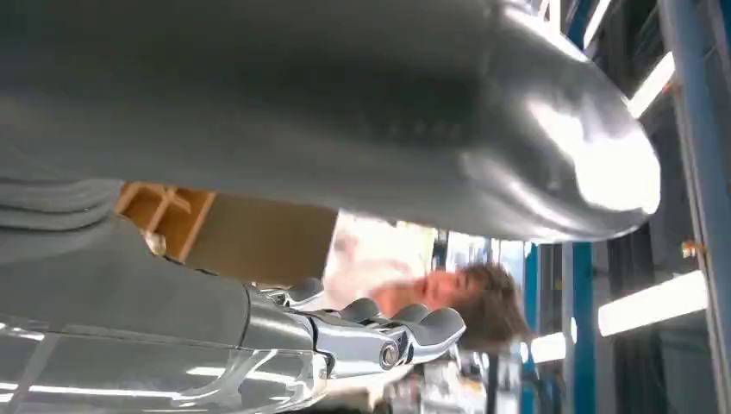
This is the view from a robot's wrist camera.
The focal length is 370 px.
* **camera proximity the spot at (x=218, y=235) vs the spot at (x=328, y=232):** the spot at (x=328, y=232)
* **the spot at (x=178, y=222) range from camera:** 354 mm
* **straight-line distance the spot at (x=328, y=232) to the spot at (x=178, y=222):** 147 mm
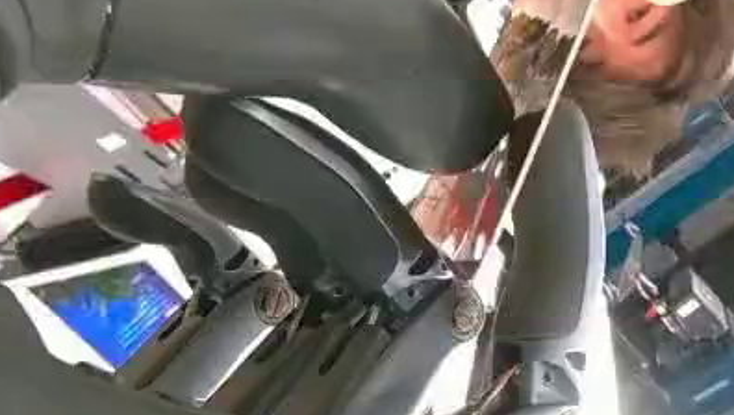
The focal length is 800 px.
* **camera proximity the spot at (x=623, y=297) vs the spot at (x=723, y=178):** the spot at (x=623, y=297)
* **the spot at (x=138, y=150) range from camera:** 1547 mm
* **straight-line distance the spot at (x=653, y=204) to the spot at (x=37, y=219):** 2876 mm
